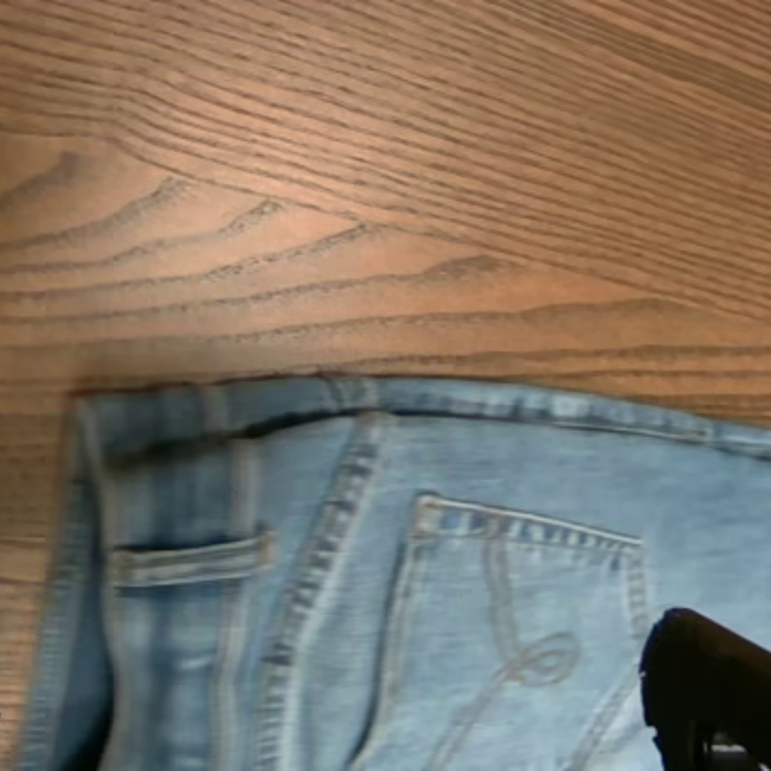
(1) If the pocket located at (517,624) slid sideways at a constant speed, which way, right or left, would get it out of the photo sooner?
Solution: right
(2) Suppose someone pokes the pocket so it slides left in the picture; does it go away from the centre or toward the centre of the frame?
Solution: toward the centre
